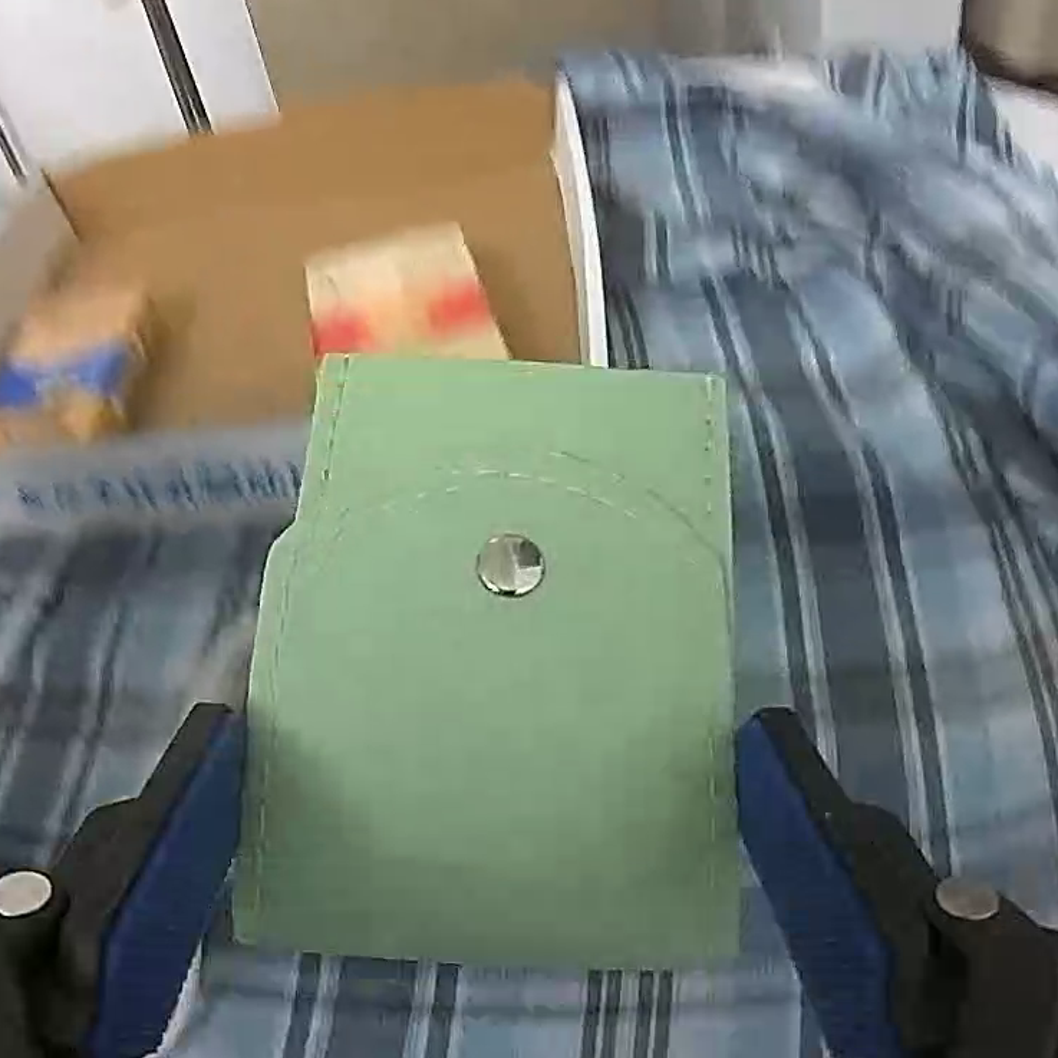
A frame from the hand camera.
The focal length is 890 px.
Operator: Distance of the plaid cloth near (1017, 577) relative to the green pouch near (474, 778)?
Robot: around 16.7 centimeters
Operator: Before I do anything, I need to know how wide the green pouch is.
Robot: around 7.0 centimeters
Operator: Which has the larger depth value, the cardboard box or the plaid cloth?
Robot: the cardboard box
